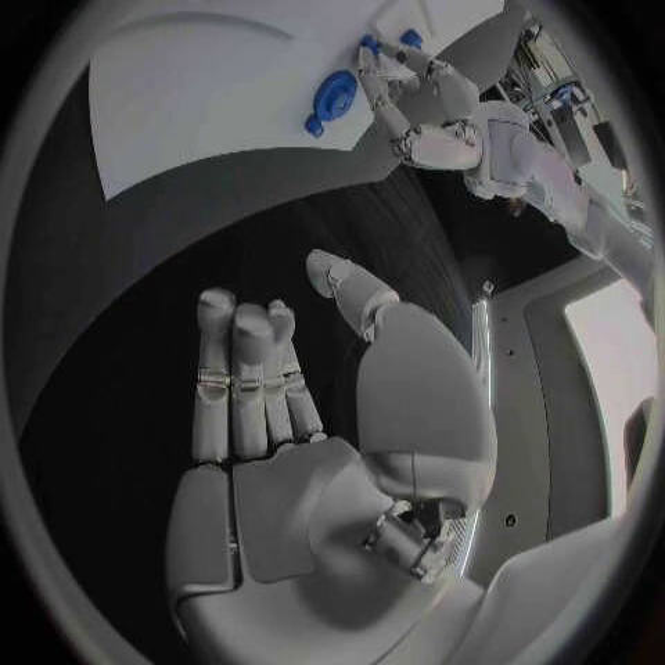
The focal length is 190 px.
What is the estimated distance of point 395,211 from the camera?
57.54 inches

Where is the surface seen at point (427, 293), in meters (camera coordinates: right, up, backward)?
(0.912, 0.285, -1.551)

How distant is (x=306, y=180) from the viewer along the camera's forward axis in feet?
1.113

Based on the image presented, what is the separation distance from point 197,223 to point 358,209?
1.110m

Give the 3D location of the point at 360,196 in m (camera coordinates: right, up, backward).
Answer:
(0.237, 0.767, -1.176)

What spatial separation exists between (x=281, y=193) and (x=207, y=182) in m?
0.176

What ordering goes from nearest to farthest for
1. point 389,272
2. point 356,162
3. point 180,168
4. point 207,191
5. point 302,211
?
1. point 180,168
2. point 207,191
3. point 356,162
4. point 302,211
5. point 389,272

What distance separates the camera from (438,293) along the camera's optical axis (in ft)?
5.679

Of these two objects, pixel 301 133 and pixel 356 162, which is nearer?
pixel 301 133

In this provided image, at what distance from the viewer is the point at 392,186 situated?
61.01 inches

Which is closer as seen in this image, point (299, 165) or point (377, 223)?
point (299, 165)

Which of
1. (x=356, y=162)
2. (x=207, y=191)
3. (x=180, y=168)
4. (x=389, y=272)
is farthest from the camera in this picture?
(x=389, y=272)

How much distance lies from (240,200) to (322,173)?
0.650ft

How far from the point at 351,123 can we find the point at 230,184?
0.212 metres

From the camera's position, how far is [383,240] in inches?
48.62

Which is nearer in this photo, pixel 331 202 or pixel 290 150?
pixel 290 150

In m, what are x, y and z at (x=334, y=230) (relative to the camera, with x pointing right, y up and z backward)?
(0.039, 0.425, -0.926)

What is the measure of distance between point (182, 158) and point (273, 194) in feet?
0.676

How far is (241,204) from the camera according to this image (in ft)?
0.841

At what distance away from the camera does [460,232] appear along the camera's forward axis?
7.774 feet

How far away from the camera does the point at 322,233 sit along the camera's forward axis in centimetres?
86.2

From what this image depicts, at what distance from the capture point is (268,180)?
253 mm

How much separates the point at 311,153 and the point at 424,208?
2.382 metres
